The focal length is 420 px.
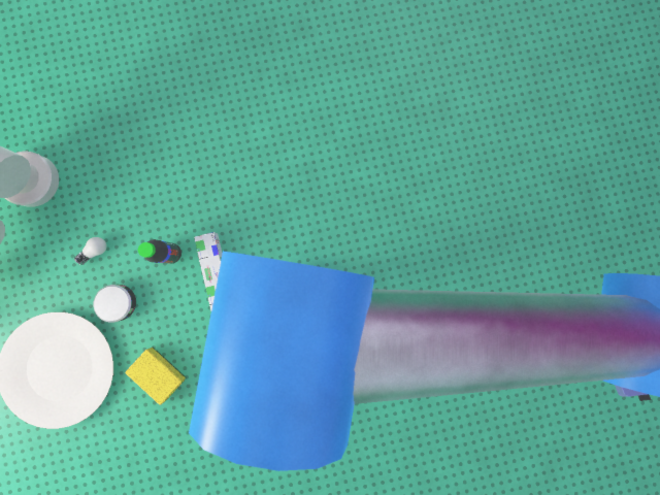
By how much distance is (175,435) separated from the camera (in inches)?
37.81

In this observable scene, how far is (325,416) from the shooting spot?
219 millimetres

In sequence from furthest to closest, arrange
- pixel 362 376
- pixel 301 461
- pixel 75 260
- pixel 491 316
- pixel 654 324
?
pixel 75 260, pixel 654 324, pixel 491 316, pixel 362 376, pixel 301 461

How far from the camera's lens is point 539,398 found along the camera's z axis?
3.228 feet

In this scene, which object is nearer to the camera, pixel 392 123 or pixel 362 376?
pixel 362 376

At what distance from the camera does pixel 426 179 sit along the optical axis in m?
1.012

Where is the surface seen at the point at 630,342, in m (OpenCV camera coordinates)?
(0.239, 0.076, 0.332)

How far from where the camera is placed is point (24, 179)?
89.3 cm

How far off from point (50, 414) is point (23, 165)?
0.554 metres

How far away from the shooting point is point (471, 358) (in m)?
0.269

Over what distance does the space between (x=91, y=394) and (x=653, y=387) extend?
3.402ft

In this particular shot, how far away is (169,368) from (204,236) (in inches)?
12.13

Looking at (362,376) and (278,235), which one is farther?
(278,235)

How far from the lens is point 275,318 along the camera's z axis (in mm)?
213

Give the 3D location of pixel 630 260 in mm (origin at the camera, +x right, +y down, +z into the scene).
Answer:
(728, 31, 1010)

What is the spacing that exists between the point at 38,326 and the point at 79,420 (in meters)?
0.234

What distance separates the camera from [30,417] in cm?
94.0
